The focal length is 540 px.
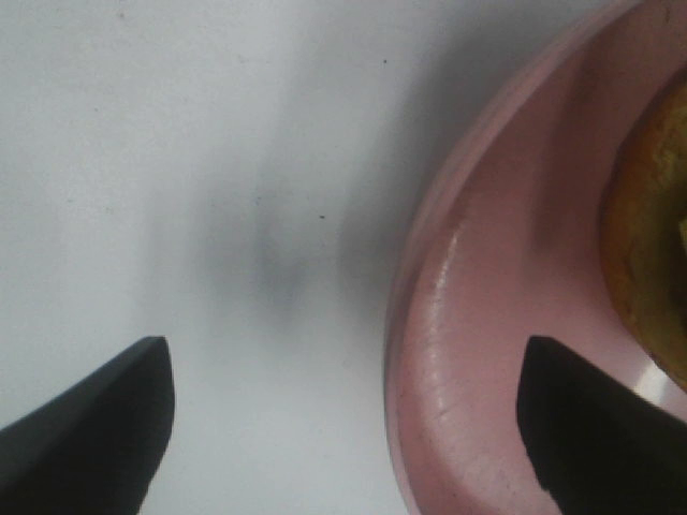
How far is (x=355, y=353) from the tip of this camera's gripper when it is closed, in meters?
0.045

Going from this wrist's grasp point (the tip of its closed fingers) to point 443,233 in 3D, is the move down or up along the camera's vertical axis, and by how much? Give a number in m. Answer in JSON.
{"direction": "up", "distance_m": 0.032}

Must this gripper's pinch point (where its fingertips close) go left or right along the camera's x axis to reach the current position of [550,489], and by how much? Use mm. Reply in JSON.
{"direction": "right", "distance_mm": 40}

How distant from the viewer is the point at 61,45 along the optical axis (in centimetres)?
13.2

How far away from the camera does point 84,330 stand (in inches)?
5.98

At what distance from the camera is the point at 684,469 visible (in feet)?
0.235

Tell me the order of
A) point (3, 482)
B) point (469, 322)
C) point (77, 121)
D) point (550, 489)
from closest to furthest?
point (3, 482) → point (550, 489) → point (77, 121) → point (469, 322)

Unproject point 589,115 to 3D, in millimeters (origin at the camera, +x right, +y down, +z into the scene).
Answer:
(63, -31, 139)

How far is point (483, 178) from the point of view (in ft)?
0.470

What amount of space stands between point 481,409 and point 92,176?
13.1cm

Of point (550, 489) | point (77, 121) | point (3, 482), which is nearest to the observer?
point (3, 482)

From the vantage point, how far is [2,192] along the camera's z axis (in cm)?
13.9

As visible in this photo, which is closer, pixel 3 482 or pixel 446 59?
pixel 3 482

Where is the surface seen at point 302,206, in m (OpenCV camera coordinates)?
(-0.011, -0.009, 0.150)

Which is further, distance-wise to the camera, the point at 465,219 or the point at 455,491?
the point at 455,491

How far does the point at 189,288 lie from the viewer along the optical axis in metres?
0.152

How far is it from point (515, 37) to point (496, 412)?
0.365 feet

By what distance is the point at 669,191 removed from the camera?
0.424ft

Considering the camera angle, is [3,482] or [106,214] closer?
[3,482]

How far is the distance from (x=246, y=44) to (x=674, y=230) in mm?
114

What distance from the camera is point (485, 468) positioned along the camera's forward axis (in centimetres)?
17.3

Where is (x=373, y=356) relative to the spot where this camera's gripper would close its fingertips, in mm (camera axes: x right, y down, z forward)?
(9, 6, 45)

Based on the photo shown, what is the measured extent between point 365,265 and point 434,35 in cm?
6.6

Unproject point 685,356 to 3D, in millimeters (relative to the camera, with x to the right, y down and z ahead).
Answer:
(83, 29, 132)

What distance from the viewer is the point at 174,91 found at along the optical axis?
138mm

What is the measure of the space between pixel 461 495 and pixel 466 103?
0.400 feet
